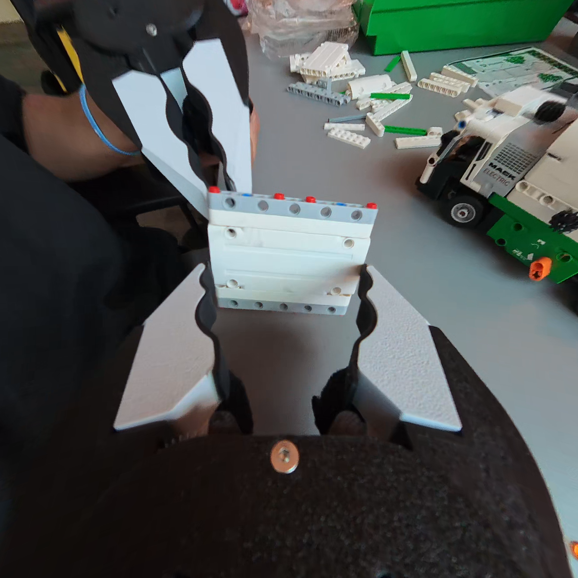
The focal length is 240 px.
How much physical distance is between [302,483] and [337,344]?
0.128 meters

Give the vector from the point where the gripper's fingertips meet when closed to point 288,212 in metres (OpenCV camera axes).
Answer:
(0.001, -0.023, -0.031)

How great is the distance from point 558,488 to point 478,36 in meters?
0.563

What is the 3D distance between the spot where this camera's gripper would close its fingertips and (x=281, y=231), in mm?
30

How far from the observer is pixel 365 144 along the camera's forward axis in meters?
0.274

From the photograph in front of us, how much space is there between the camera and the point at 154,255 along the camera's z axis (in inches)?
11.52

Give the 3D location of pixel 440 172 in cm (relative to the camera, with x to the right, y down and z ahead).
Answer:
(12.5, -9.6, 20.0)

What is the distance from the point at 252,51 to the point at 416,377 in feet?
1.860

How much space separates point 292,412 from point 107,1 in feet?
0.833

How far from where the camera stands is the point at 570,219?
138mm

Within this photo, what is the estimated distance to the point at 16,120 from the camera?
0.257 meters

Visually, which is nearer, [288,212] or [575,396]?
[288,212]

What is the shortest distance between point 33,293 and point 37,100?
0.252m

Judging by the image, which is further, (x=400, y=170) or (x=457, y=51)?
(x=457, y=51)

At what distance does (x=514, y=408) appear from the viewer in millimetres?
146

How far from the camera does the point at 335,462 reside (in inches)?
1.91

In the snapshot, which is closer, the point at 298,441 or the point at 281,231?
the point at 298,441

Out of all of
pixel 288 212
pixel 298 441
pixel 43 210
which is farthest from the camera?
pixel 43 210

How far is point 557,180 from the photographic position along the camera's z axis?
0.143 m

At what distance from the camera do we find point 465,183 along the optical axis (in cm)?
18.6

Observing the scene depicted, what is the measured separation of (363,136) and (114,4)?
0.242 metres

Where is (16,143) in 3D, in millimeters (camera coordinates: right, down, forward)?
(-293, -156, 261)

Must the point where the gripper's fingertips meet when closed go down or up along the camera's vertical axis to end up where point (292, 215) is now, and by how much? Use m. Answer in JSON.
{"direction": "up", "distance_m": 0.022}

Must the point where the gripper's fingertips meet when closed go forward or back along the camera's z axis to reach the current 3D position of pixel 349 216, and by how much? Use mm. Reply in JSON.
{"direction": "back", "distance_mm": 30}

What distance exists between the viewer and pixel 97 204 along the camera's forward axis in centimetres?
31.7

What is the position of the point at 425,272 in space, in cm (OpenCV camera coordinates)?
(10.9, -1.3, 19.4)

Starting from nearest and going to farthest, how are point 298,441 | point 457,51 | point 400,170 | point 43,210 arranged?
point 298,441, point 43,210, point 400,170, point 457,51
